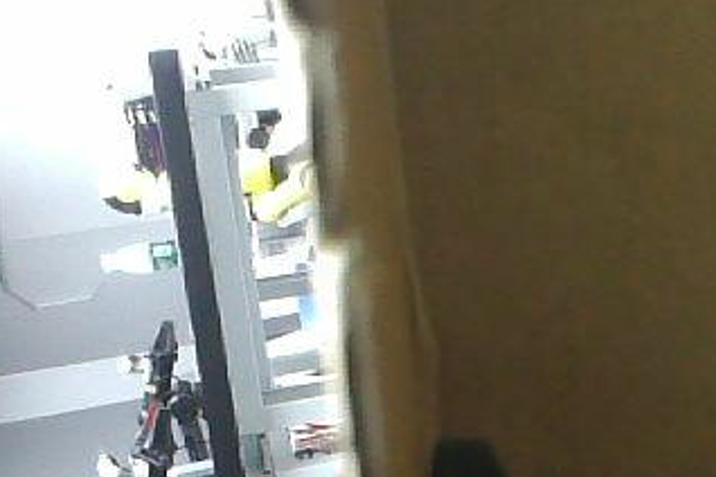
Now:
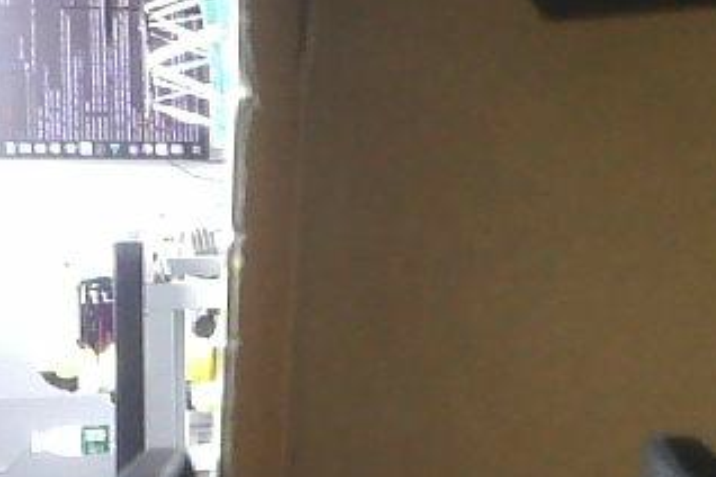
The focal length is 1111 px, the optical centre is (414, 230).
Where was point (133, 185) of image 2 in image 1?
[169, 4]
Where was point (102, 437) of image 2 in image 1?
[169, 252]
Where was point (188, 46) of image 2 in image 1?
out of view
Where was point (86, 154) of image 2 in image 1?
out of view
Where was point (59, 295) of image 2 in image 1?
[109, 121]
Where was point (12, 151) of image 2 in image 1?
out of view
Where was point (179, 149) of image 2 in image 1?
out of view
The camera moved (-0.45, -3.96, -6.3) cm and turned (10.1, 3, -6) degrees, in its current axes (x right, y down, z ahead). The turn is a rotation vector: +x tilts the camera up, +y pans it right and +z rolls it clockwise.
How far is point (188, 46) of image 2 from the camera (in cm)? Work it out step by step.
In image 1: out of view, so can't triangulate
Depth ≈ 304.5 cm
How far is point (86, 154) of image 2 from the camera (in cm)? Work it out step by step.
In image 1: out of view, so can't triangulate
Depth ≈ 456.5 cm
